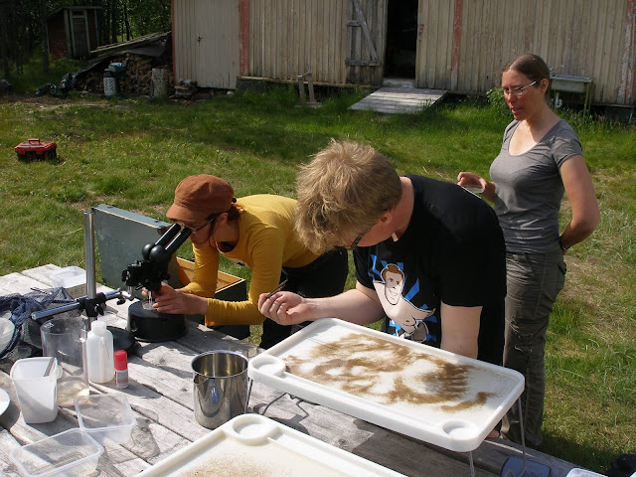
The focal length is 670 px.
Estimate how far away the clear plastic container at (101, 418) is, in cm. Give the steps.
Endpoints: (77, 418), (135, 418)
Actual size ≈ 17.1 cm
Size in pixels = 135 − 77 = 58 px
Distance from the camera = focal length × actual size / size in pixels = 670 × 17.1 / 58 = 197.5 cm
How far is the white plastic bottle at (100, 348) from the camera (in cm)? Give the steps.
Endpoints: (98, 319), (101, 384)
Actual size ≈ 21.0 cm
Size in pixels = √((101 − 98)² + (384 − 319)²) = 65 px
Distance from the camera = focal length × actual size / size in pixels = 670 × 21.0 / 65 = 216.5 cm
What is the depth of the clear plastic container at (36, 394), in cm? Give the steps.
Endpoints: (33, 357), (33, 424)
Actual size ≈ 19.8 cm
Size in pixels = 424 − 357 = 67 px
Distance from the camera = focal length × actual size / size in pixels = 670 × 19.8 / 67 = 198.0 cm
